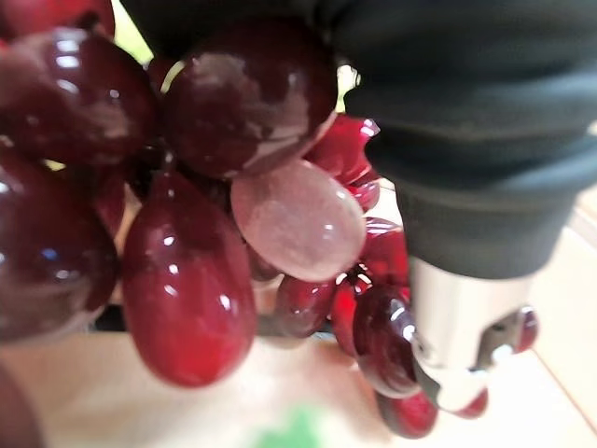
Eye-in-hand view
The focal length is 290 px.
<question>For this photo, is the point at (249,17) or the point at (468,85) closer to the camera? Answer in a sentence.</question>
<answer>That would be the point at (468,85).</answer>
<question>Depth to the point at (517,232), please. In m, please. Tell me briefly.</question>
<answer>0.084 m, roughly.</answer>
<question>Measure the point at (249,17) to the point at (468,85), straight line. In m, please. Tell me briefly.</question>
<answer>Approximately 0.063 m.</answer>
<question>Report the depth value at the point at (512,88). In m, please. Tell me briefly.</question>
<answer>Approximately 0.052 m.</answer>
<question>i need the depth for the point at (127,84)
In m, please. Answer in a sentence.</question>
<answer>It's 0.079 m away.</answer>
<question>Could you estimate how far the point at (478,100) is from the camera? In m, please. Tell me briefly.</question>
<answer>Close to 0.053 m.</answer>
